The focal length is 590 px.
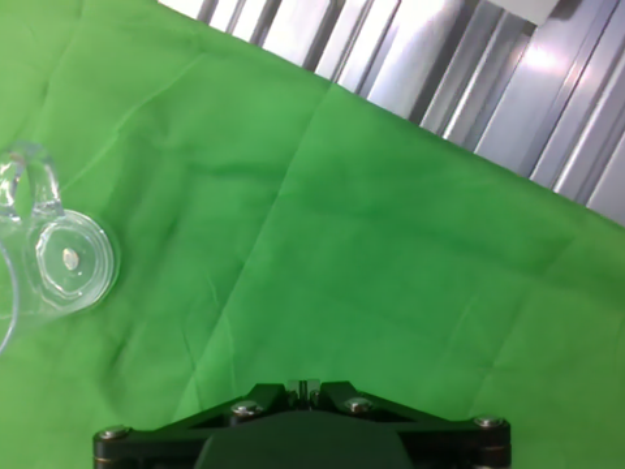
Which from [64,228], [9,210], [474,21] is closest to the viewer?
[9,210]

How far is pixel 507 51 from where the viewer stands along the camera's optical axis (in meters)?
0.382

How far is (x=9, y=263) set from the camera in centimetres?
30.4

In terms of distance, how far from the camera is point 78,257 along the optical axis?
0.421m

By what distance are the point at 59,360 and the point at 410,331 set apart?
0.851ft

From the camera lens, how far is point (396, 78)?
0.392 m

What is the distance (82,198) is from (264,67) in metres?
0.162

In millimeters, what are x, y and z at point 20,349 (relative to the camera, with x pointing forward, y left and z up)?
(443, 218, -86)

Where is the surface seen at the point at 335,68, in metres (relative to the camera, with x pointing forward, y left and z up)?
(0.396, -0.015, 0.112)

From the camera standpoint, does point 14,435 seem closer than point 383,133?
No

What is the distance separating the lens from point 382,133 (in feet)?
1.283

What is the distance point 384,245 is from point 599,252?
0.135m

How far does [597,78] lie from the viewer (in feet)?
1.237

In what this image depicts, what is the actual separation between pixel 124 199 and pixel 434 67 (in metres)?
0.234

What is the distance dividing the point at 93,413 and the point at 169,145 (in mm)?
207

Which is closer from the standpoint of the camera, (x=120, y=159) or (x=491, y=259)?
(x=491, y=259)

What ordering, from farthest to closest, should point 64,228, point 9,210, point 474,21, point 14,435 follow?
point 14,435, point 64,228, point 474,21, point 9,210

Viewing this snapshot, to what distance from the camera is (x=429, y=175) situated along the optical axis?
1.280ft

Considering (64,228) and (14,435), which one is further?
(14,435)

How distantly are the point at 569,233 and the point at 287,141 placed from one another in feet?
0.636

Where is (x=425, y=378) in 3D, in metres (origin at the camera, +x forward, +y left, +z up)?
(0.408, -0.078, -0.099)

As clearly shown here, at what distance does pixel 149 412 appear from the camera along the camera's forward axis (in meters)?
0.436

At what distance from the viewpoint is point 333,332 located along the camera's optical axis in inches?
16.26
